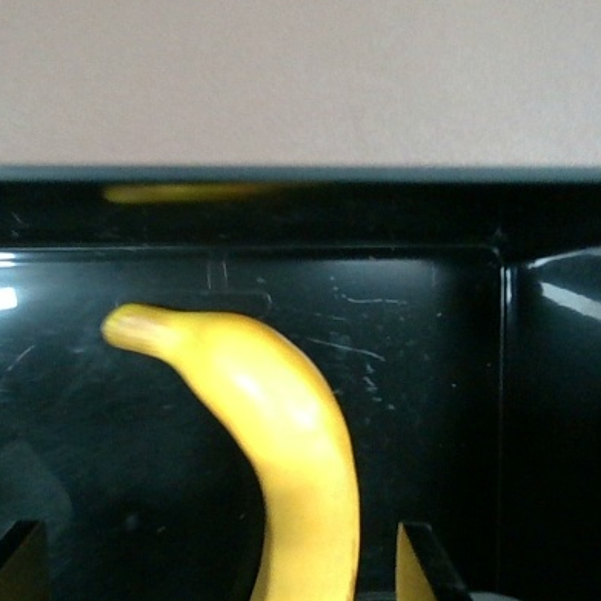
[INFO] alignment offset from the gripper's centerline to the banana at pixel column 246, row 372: Right 0.2 inches, up 1.8 inches.
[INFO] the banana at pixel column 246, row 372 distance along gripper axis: 1.6 inches.
